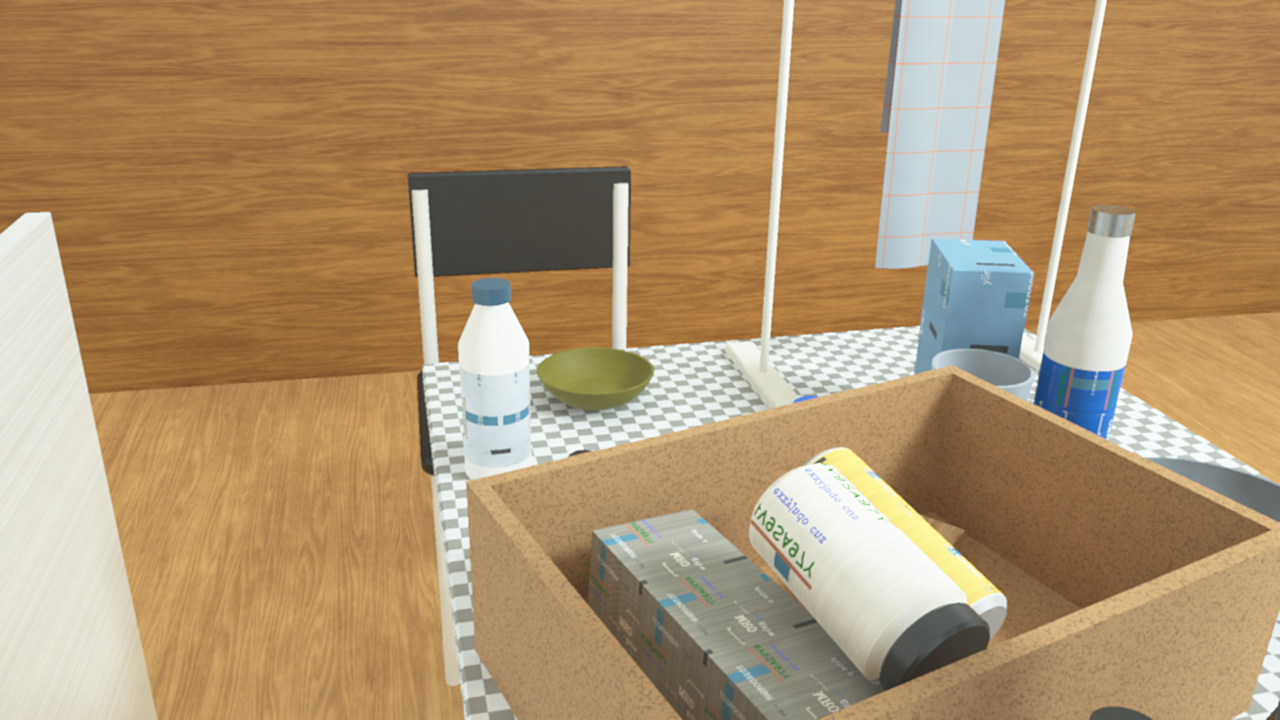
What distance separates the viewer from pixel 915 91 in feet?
3.04

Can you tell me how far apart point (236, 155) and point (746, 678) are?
2.69 metres

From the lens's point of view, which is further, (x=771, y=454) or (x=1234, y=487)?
(x=1234, y=487)

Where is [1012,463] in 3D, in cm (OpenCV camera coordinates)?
(25.9, 7.2, 71.2)

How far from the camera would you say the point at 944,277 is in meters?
0.84

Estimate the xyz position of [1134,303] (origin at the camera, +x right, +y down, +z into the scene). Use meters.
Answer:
(1.765, -0.202, 3.652)

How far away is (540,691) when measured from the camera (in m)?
0.54

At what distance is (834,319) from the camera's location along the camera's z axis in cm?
341.5

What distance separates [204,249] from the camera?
113.87 inches

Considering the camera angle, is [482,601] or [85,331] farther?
[85,331]

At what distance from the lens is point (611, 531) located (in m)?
0.61

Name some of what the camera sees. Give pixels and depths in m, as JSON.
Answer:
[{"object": "bowl", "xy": [595, 377], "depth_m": 1.009}]

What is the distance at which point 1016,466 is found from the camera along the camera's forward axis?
2.326 feet

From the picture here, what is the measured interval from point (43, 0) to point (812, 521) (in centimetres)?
278.8

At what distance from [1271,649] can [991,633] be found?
232 millimetres

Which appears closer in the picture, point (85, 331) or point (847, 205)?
point (85, 331)

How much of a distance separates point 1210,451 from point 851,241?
2.47 meters

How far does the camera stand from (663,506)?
656 mm
